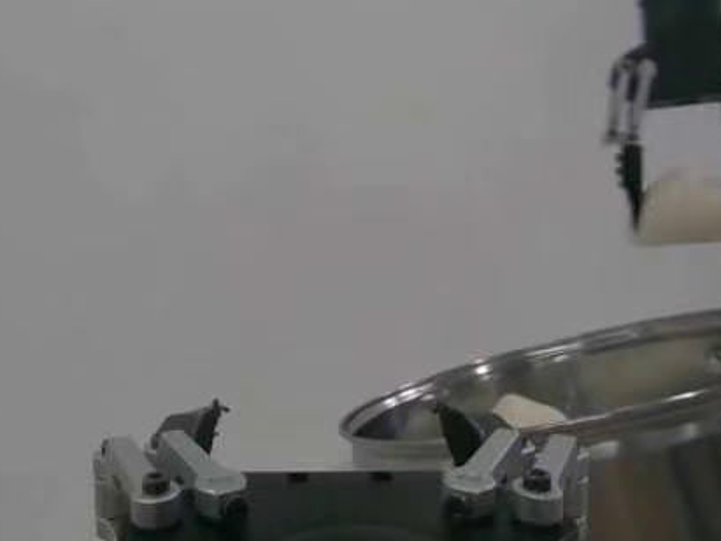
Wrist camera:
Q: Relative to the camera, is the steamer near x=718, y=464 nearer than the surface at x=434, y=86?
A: yes
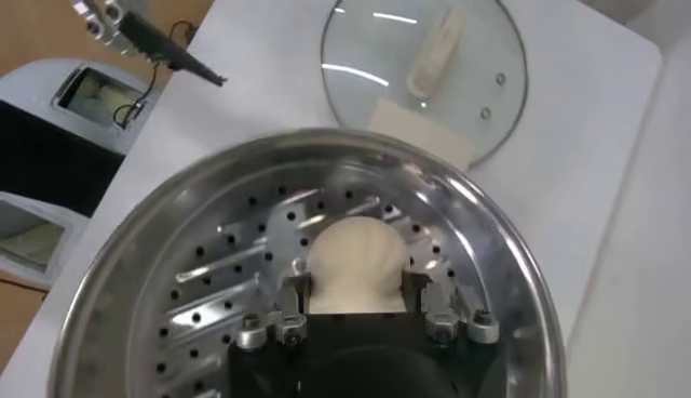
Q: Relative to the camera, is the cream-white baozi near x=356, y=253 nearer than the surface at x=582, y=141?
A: yes
